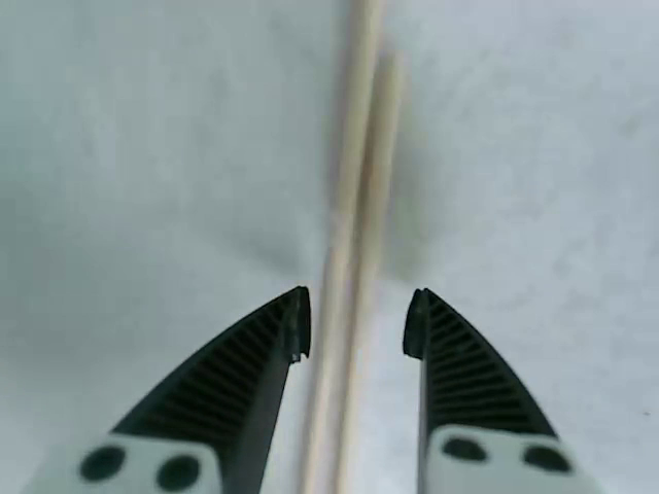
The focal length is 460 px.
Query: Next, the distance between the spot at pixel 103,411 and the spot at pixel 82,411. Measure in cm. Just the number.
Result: 0.6
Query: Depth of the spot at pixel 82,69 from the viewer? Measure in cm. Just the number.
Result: 11.7
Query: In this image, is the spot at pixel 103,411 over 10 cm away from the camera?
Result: yes
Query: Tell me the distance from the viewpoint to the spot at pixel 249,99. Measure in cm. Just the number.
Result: 12.0
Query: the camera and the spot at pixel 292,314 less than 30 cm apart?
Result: yes
